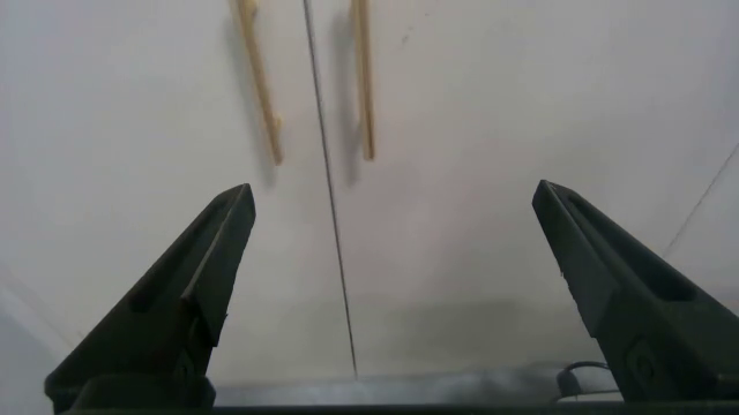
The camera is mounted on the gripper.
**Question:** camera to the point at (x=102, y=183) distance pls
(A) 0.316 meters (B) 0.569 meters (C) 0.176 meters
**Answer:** (A) 0.316 meters

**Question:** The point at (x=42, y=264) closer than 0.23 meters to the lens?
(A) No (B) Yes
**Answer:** (A) No

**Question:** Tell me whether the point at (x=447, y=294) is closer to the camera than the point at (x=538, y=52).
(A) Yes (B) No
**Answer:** (B) No

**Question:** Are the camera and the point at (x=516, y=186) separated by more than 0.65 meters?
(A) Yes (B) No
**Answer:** (B) No

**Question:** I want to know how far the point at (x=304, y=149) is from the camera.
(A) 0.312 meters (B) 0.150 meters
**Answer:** (A) 0.312 meters

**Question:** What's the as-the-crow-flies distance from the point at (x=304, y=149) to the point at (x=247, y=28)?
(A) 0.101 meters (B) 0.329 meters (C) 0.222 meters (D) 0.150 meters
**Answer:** (A) 0.101 meters

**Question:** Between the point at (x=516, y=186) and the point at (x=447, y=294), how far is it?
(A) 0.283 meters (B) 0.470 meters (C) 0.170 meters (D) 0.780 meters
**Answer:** (C) 0.170 meters

